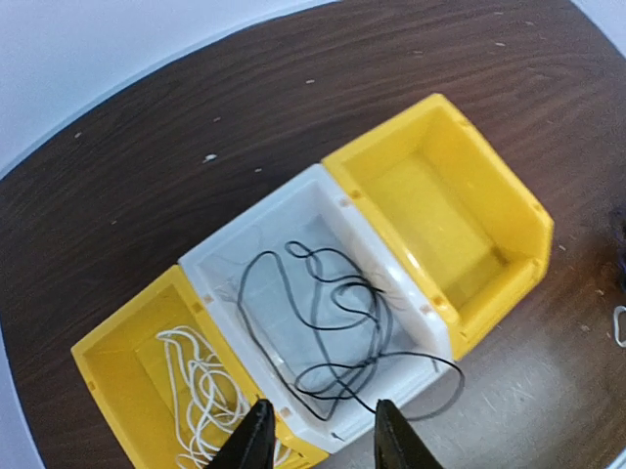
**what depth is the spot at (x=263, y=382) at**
192mm.

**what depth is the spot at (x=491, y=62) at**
348mm.

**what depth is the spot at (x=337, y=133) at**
321mm.

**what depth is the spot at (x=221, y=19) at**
360mm.

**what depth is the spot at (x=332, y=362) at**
265mm.

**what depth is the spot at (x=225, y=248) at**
223mm.

